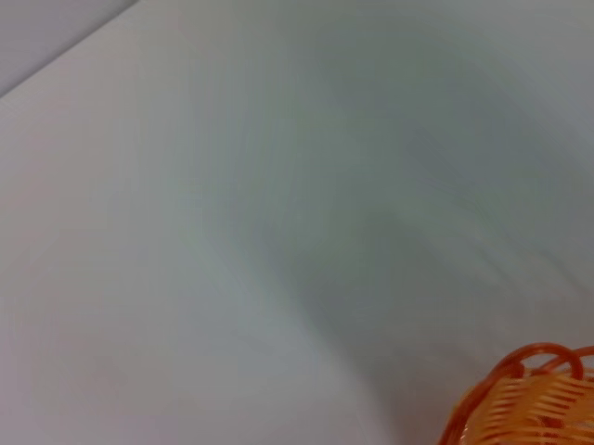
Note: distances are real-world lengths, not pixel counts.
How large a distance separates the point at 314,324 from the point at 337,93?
12.6 cm

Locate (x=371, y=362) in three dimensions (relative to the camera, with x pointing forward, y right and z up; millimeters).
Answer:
(261, 37, -63)

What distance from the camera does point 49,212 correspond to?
0.28 metres

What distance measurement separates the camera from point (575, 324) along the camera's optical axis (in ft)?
0.89

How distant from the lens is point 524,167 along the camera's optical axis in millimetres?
295

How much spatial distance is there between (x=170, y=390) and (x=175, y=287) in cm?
4.7

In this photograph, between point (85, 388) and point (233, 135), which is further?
point (233, 135)

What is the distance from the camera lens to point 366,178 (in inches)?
11.43

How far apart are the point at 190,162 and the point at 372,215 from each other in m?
0.10

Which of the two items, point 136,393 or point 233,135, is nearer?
point 136,393

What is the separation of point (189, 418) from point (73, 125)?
0.523ft

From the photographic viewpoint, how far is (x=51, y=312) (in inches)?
10.42

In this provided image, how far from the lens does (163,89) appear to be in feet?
0.99

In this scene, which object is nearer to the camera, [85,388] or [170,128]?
[85,388]

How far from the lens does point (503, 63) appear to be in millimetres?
314

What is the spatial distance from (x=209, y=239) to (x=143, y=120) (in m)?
0.07

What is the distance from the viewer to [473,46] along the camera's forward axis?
0.32 m

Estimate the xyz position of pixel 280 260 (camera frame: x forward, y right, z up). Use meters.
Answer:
(0.275, -0.005, -0.017)

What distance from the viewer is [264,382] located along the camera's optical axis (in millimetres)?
257

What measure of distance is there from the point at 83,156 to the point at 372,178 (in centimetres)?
14.8

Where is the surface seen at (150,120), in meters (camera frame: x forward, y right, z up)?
(0.297, -0.073, 0.055)
